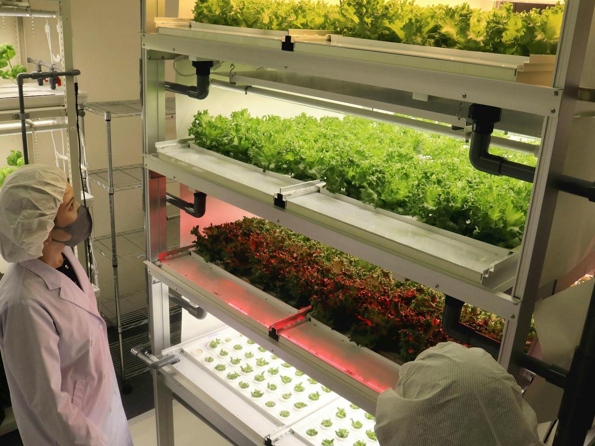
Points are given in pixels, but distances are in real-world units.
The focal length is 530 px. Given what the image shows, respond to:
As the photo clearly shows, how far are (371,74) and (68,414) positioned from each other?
6.29 feet

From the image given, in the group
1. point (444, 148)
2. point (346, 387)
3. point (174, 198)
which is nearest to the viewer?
point (346, 387)

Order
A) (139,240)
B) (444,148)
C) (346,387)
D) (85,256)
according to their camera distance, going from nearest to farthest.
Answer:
(346,387) → (444,148) → (85,256) → (139,240)

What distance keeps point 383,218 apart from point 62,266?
1637mm

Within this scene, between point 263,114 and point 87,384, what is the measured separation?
1873 millimetres

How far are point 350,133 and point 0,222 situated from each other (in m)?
1.72

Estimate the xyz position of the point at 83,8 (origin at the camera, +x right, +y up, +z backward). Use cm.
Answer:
(-185, 186, -463)

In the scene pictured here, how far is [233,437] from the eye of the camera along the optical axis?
2.85m

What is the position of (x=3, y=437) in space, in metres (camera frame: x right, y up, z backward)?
(-2.16, -1.58, -3.94)

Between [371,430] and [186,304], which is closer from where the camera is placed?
[371,430]

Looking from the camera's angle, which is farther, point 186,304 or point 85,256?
point 85,256

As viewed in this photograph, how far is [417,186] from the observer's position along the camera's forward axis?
7.12 feet

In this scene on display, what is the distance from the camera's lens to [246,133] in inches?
116

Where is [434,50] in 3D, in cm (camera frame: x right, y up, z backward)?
(44, 55, -171)

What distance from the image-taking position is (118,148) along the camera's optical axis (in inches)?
204

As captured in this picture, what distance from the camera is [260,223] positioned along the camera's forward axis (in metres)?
3.27

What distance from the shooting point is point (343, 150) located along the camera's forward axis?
2.56 m

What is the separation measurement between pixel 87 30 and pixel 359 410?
12.8 ft

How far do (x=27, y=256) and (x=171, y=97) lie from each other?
2.74 m

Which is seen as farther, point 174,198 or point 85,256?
point 85,256

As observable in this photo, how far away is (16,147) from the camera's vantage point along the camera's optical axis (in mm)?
4367

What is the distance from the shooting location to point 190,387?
3.04 metres

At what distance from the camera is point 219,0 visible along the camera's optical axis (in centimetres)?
262
